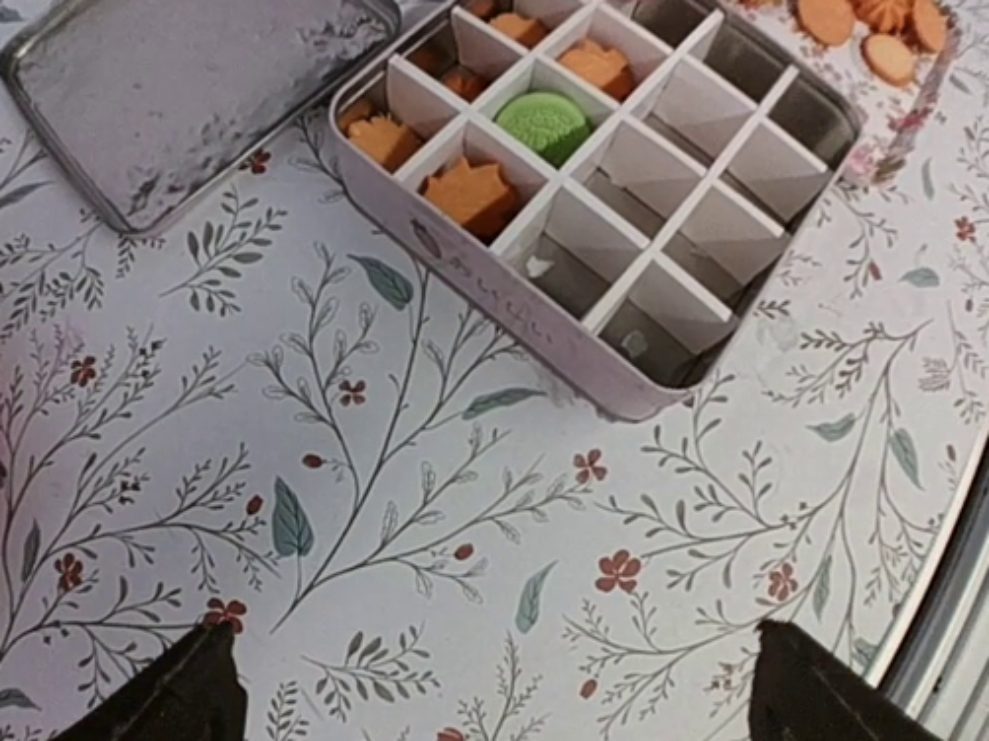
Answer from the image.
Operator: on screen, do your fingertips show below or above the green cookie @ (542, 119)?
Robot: below
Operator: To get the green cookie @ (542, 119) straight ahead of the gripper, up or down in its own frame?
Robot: up
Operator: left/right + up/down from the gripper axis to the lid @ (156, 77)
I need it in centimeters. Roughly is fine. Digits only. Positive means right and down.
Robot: -18, -7
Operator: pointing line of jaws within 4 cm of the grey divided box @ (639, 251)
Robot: no
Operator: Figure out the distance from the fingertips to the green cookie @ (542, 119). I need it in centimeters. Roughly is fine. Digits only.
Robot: 23
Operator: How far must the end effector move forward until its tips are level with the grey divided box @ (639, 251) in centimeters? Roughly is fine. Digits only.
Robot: 18
